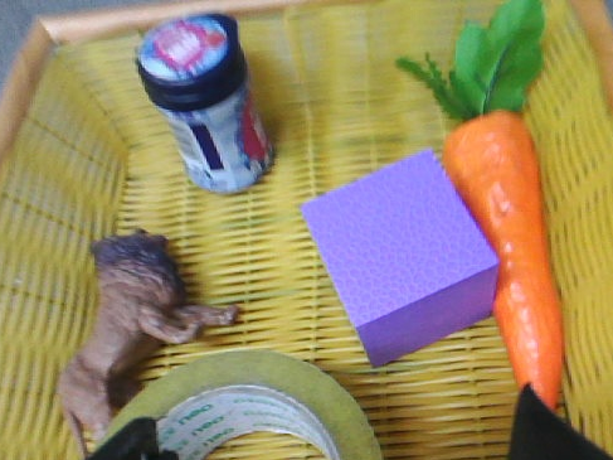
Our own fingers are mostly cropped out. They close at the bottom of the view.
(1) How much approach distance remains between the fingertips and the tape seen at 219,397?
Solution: I'd say 0.108 metres.
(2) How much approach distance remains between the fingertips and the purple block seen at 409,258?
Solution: I'd say 0.125 metres.
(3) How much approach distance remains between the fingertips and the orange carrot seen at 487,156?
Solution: I'd say 0.177 metres.
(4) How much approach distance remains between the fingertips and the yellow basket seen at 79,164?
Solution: I'd say 0.223 metres.
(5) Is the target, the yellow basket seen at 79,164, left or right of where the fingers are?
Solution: From what I can see, left.
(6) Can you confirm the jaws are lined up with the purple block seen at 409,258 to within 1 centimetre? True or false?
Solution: False
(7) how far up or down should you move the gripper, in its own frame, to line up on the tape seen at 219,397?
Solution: It's 0.051 metres down in the gripper's frame.
